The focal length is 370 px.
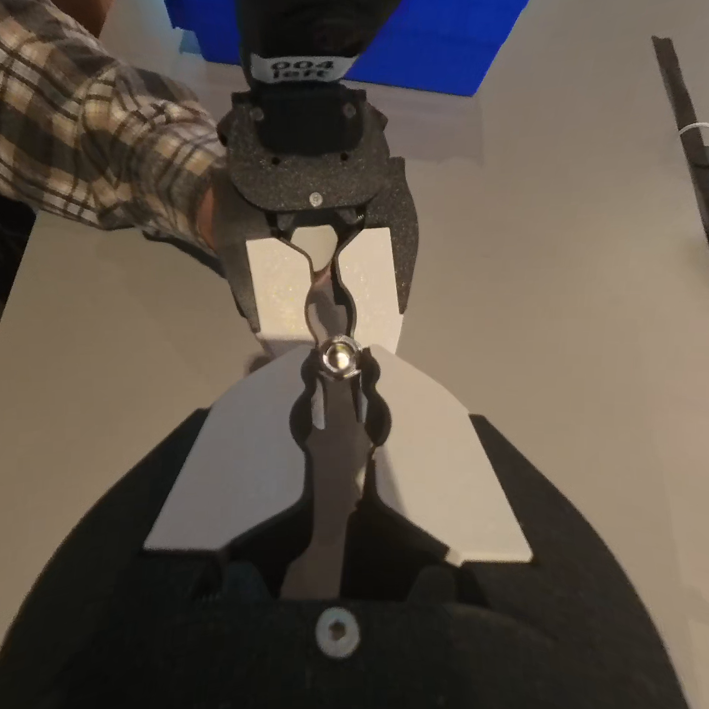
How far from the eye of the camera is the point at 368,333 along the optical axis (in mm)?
175

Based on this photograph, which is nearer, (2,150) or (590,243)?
(2,150)

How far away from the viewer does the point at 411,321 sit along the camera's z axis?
298 mm

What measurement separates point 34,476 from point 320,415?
20.0 cm

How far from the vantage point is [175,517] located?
0.064m

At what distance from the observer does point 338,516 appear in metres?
0.240

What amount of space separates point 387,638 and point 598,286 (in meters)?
0.363

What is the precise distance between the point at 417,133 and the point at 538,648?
1.328ft

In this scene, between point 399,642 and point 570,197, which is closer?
point 399,642

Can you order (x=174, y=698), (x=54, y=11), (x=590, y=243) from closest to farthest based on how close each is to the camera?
(x=174, y=698)
(x=54, y=11)
(x=590, y=243)

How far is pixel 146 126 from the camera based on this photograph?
0.758 ft

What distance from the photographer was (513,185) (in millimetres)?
360

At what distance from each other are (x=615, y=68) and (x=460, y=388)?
1.376ft

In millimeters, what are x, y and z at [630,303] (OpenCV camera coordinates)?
(235, -42, 330)

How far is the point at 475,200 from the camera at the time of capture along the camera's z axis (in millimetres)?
349

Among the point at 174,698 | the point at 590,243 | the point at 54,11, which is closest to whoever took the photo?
the point at 174,698

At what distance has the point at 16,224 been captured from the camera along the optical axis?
1.280 feet

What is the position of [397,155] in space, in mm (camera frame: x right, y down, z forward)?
(38, -181, 356)

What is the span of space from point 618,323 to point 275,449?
0.340m

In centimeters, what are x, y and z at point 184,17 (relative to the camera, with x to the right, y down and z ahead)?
(-14.5, -28.2, 32.6)

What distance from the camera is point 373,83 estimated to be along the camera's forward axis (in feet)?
1.255

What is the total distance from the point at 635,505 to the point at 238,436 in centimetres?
30.7

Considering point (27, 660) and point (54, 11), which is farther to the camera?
point (54, 11)
